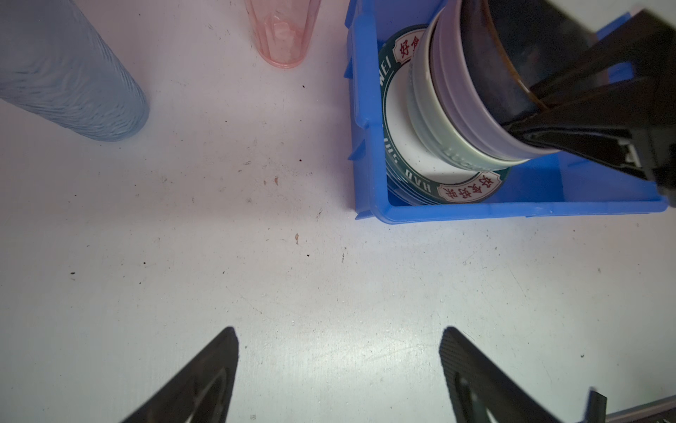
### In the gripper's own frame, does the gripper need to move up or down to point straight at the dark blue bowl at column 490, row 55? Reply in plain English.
In the tool frame, pointing straight at the dark blue bowl at column 490, row 55 requires the gripper to move up.

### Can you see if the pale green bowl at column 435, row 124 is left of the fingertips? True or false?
False

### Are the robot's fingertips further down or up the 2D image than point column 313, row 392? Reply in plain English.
The robot's fingertips are further up in the 2D image.

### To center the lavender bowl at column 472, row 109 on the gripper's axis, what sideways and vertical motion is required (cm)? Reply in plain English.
Aligning the claw with the lavender bowl at column 472, row 109 in gripper coordinates takes 10 centimetres to the right and 7 centimetres up.

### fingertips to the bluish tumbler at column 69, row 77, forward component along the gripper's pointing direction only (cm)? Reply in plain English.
The fingertips would draw even with the bluish tumbler at column 69, row 77 after a forward move of 12 centimetres.

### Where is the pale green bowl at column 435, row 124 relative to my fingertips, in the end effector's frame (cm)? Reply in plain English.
The fingertips will meet the pale green bowl at column 435, row 124 after a gripper-frame move of 9 centimetres to the right, 6 centimetres up and 15 centimetres forward.

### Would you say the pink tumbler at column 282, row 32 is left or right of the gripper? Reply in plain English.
Relative to my fingers, the pink tumbler at column 282, row 32 is on my left.

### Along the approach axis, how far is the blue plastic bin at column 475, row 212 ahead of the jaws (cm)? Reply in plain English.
For the fingertips to be even with the blue plastic bin at column 475, row 212, the arm must advance 12 centimetres.

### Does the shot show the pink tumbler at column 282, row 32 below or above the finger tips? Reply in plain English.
The pink tumbler at column 282, row 32 appears above the finger tips in the shot.

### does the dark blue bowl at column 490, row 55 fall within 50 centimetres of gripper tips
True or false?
True

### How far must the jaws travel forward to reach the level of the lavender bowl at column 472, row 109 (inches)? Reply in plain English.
The lavender bowl at column 472, row 109 lies ahead of the gripper tips, along the gripper axis, by 5 inches.

